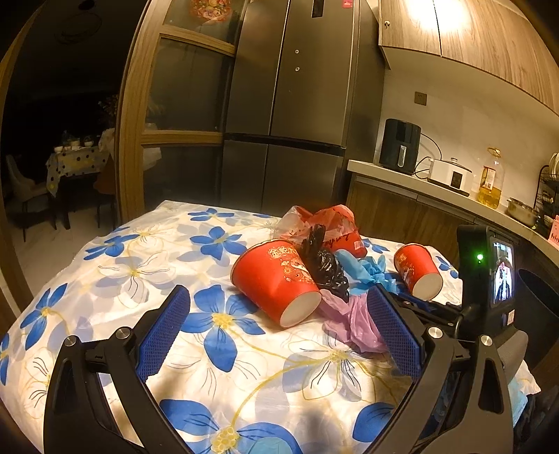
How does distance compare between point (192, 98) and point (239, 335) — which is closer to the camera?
point (239, 335)

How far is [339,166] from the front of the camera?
843 millimetres

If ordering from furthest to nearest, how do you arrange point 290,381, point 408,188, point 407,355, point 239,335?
point 408,188
point 239,335
point 290,381
point 407,355

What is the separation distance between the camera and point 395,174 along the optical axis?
0.791 metres

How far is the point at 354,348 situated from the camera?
0.185 metres

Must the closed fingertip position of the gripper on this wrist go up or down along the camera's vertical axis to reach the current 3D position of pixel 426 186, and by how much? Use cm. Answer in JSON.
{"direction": "up", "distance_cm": 20.7}

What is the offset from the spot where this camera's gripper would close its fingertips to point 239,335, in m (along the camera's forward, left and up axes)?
(0.054, 0.036, -0.067)

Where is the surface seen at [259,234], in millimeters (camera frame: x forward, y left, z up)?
(405, 35, -11)

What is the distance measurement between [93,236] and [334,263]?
202.2 centimetres

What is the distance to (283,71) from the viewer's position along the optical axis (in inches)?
32.46

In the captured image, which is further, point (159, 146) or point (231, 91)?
point (231, 91)

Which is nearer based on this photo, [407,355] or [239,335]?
[407,355]

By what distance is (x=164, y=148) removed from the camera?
96.7 cm

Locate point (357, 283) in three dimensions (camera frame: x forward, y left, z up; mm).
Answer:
(281, -111, -76)

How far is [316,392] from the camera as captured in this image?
0.451 feet

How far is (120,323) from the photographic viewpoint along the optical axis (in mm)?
151

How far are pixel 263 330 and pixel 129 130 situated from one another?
1.025 metres

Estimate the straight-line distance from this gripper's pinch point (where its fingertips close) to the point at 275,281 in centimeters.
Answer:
7.4

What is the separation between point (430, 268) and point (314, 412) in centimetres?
24.5

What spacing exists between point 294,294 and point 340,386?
0.316 ft

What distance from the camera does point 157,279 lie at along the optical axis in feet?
0.751

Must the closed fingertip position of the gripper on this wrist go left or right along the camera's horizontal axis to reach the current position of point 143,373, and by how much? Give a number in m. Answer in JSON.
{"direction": "left", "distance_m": 0.049}

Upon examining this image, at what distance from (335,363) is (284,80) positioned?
3.456ft

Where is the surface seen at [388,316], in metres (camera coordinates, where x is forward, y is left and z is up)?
(0.084, -0.051, -0.041)

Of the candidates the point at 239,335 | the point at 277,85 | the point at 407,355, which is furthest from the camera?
the point at 277,85

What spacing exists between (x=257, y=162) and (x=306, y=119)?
0.341 m

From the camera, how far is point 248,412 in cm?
11.3
